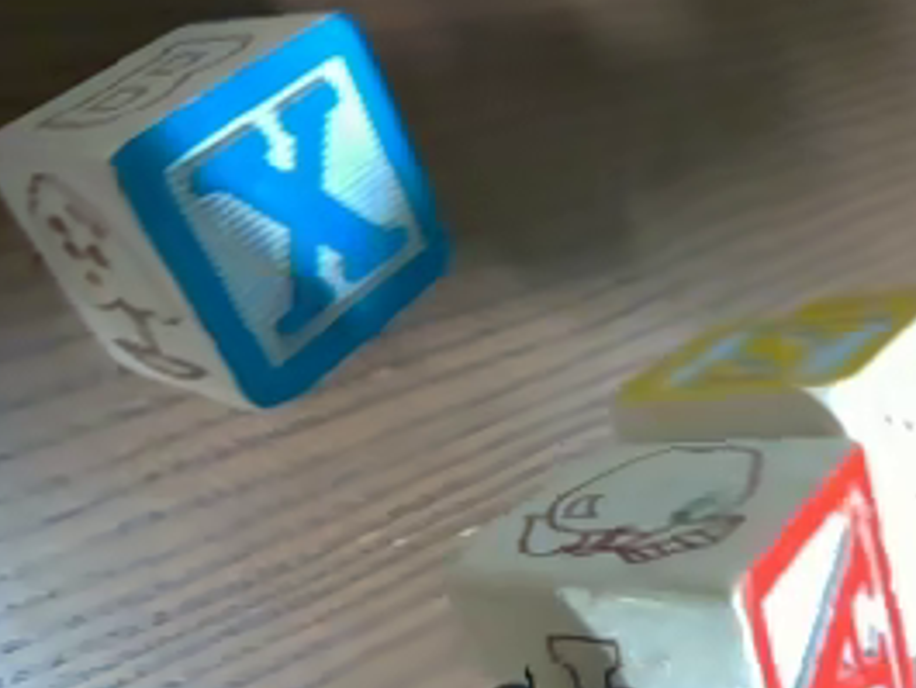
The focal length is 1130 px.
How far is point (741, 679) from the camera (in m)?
0.09
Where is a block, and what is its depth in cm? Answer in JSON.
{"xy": [209, 184], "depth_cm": 10.3}
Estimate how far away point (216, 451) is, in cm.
14.2
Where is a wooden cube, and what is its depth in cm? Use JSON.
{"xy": [886, 368], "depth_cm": 12.5}
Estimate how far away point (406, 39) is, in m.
0.15
